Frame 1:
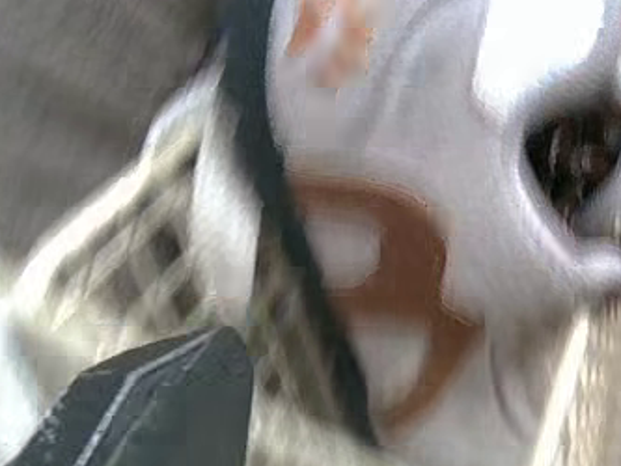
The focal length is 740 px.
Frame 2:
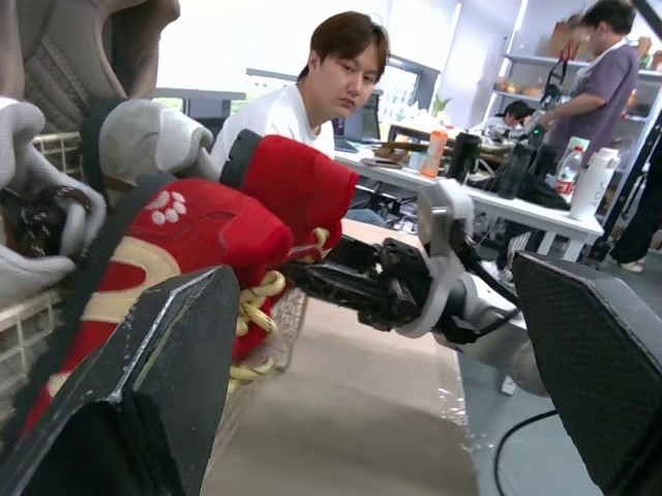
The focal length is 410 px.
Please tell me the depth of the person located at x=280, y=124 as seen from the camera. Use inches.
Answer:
39.3 inches
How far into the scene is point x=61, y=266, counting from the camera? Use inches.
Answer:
6.1 inches
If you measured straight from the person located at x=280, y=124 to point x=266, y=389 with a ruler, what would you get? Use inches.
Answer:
31.0 inches
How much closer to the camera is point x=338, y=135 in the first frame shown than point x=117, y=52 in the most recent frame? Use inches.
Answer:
5.6 inches
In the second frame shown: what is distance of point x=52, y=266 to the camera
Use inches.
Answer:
6.0 inches
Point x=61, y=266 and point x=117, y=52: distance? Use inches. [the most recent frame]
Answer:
7.6 inches
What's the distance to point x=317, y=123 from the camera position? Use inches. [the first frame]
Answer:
5.5 inches
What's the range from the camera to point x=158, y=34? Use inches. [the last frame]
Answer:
10.7 inches
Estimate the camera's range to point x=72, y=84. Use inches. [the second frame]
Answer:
9.2 inches
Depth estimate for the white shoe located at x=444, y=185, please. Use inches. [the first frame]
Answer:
4.9 inches
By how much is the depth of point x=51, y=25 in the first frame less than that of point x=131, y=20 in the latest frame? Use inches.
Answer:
4.1 inches
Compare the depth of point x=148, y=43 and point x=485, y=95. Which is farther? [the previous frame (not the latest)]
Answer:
point x=148, y=43
